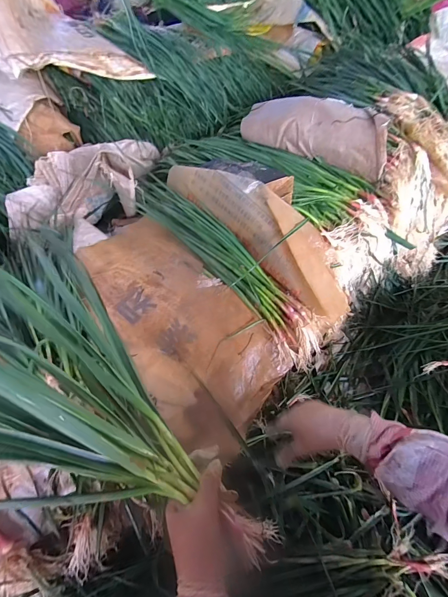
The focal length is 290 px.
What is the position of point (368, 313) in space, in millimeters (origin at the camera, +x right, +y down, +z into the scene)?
(458, 47, 928)

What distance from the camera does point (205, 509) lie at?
1.163 feet

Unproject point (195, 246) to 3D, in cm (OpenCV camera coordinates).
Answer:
(-6.9, -12.5, 69.7)

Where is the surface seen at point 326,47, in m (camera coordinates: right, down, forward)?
(0.453, -1.111, 1.297)

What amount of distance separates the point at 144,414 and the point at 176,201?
0.557 metres

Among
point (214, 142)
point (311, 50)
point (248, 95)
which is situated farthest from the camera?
point (311, 50)

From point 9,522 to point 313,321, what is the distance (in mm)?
649

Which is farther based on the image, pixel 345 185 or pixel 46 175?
pixel 46 175

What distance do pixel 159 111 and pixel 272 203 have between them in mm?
660

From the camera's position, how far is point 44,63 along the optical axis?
803 millimetres

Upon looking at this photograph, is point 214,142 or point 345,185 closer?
point 345,185

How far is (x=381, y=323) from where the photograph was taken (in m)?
0.894

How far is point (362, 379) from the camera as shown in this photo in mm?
828

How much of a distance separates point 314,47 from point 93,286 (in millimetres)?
1498

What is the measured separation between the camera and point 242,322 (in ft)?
2.060

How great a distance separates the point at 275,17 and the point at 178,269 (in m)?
1.410

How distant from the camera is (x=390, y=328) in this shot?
852mm

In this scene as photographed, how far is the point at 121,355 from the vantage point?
41.4cm

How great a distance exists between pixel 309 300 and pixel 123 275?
417 millimetres

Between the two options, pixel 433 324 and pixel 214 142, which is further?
pixel 214 142

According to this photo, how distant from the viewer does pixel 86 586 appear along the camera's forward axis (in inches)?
18.60

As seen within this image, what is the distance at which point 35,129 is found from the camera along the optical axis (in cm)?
88.0

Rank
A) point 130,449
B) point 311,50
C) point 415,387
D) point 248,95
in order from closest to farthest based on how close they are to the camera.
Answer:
1. point 130,449
2. point 415,387
3. point 248,95
4. point 311,50
